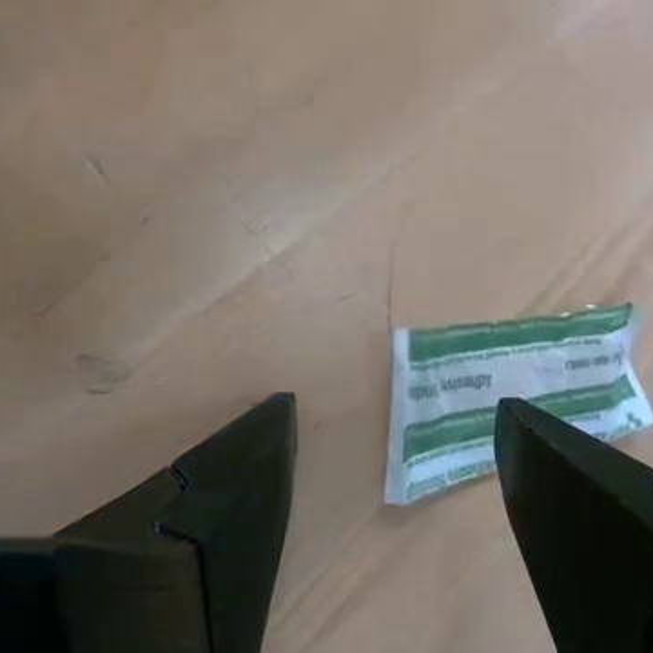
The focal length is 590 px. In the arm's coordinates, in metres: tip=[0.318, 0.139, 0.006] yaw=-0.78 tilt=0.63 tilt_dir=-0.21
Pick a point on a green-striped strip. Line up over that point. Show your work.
Green-striped strip: pixel (434, 343)
Spot straight below the gripper: (383, 428)
Error right in the picture ≈ 0.012 m
Error up in the picture ≈ 0.016 m
Picture right, in the arm's axes = (cos(yaw), sin(yaw)) = (cos(-0.78), sin(-0.78)) = (0.711, -0.703)
Picture up, in the arm's axes = (-sin(yaw), cos(yaw)) = (0.703, 0.711)
Move = error right × picture right + error up × picture up = 0.012 × (0.711, -0.703) + 0.016 × (0.703, 0.711) = (0.020, 0.003) m
Goal = tip + move = (0.318, 0.139) + (0.020, 0.003) = (0.338, 0.142) m
Distance to move = √(0.020² + 0.003²) = 0.02022 m
Lined up to begin with (within 0.02 m)? 0.02022 ≥ 0.02, so no
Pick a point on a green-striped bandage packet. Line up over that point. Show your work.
Green-striped bandage packet: pixel (550, 361)
Spot straight below the gripper: (383, 428)
Error right in the picture ≈ 0.047 m
Error up in the picture ≈ 0.011 m
Picture right, in the arm's axes = (cos(yaw), sin(yaw)) = (cos(-0.78), sin(-0.78)) = (0.711, -0.703)
Picture up, in the arm's axes = (-sin(yaw), cos(yaw)) = (0.703, 0.711)
Move = error right × picture right + error up × picture up = 0.047 × (0.711, -0.703) + 0.011 × (0.703, 0.711) = (0.041, -0.025) m
Goal = tip + move = (0.318, 0.139) + (0.041, -0.025) = (0.359, 0.114) m
Distance to move = √(0.041² + (-0.025)²) = 0.048 m
Lined up to begin with (within 0.02 m)? 0.048 ≥ 0.02, so no
